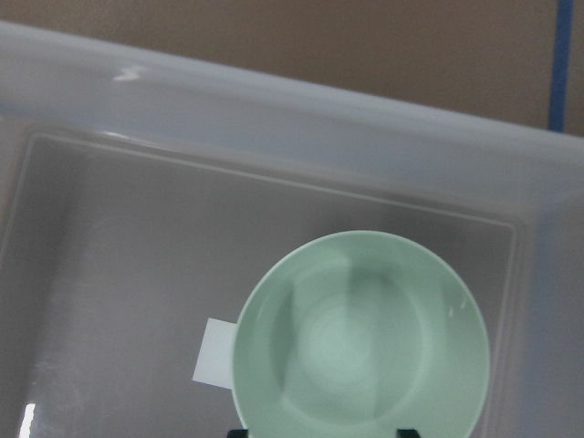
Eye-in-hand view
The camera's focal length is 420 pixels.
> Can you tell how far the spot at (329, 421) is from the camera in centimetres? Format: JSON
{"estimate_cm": 23.4}
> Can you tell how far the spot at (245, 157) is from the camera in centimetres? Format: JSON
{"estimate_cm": 24.4}
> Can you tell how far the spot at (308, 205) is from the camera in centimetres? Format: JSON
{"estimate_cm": 24.7}
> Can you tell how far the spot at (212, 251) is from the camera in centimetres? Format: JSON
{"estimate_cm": 24.2}
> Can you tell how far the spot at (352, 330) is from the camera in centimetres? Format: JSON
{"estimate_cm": 24.0}
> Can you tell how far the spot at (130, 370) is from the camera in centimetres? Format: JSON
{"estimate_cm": 23.3}
